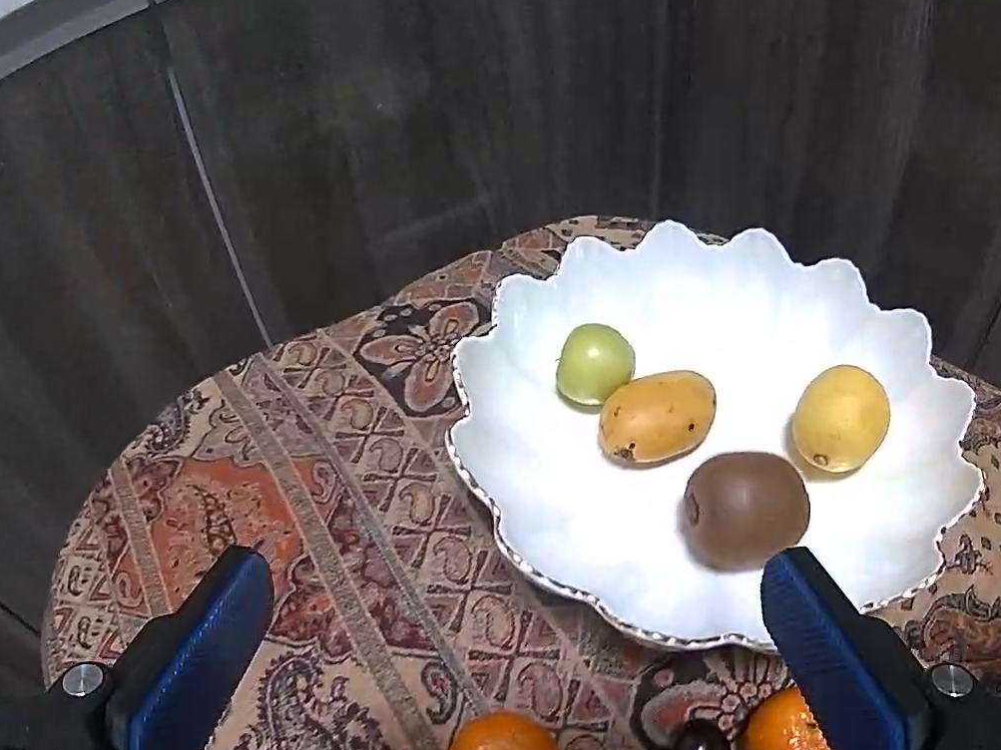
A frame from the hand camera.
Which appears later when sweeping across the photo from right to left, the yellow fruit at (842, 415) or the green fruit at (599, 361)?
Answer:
The green fruit
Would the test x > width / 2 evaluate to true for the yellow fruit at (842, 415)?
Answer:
Yes
